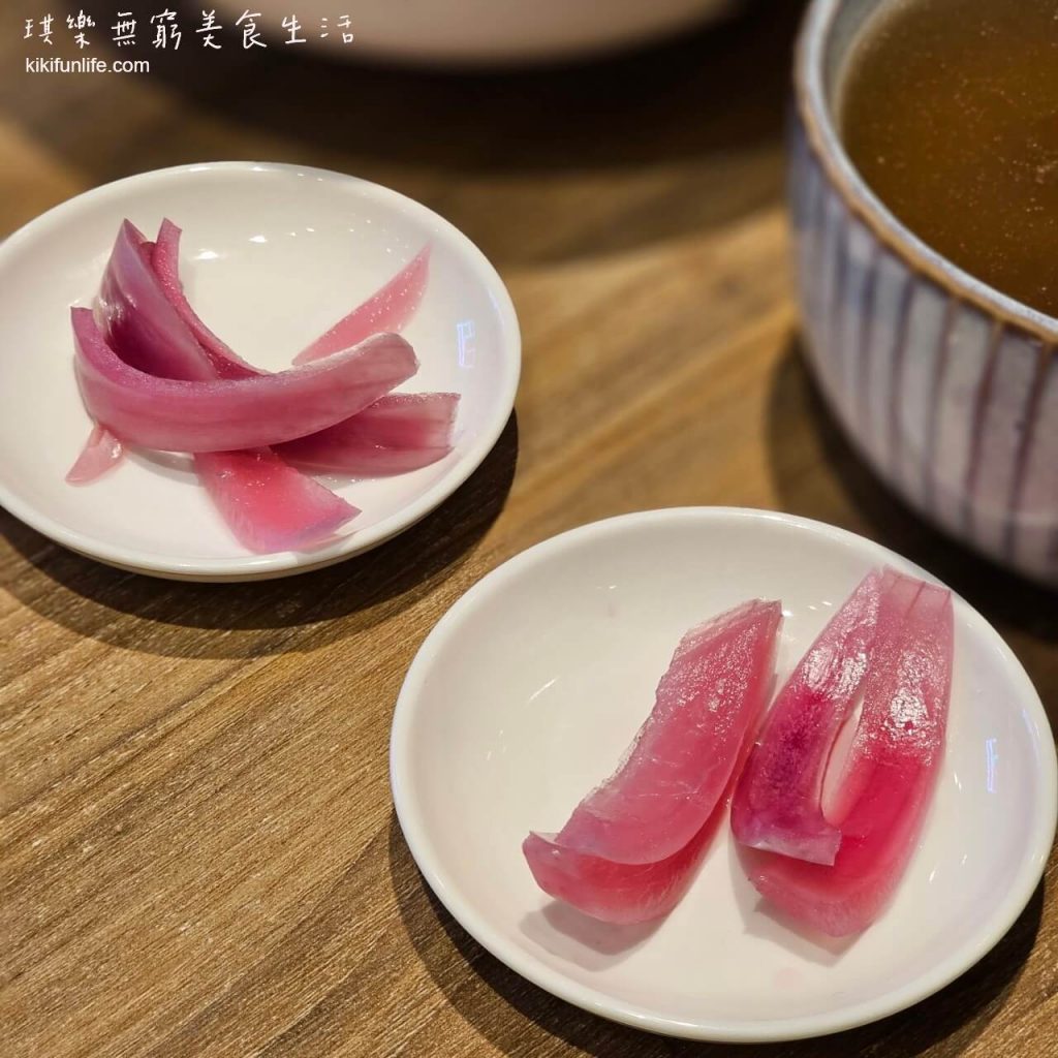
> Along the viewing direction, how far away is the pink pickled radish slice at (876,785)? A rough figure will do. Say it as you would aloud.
Two hundred ninety millimetres.
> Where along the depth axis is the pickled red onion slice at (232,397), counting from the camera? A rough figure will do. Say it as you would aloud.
Three hundred four millimetres.
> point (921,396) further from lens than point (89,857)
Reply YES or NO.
YES.
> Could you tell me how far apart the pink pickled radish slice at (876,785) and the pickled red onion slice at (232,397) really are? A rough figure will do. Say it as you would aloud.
One hundred eleven millimetres.
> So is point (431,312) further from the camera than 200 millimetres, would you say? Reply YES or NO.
YES.
